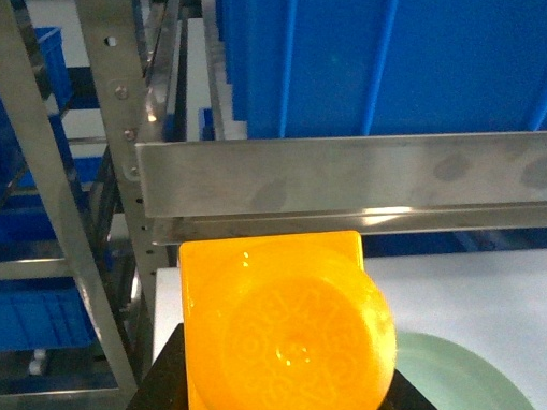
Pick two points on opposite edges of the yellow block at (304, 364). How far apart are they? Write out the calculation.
Physical size ≈ 3.2 cm
Edges: (186, 371), (394, 359)
Size in pixels = √((394 - 186)² + (371 - 359)²) = 208 px
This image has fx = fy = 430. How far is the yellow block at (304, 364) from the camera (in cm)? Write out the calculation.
Distance from the camera = focal length · physical size / size in pixels = 430 · 3.2 / 208 = 6.6 cm
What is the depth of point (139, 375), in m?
0.865
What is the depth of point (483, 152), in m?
0.342
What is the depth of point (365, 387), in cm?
6.4
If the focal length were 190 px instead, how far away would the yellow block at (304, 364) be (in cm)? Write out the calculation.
Distance from the camera = focal length · physical size / size in pixels = 190 · 3.2 / 208 = 2.9 cm
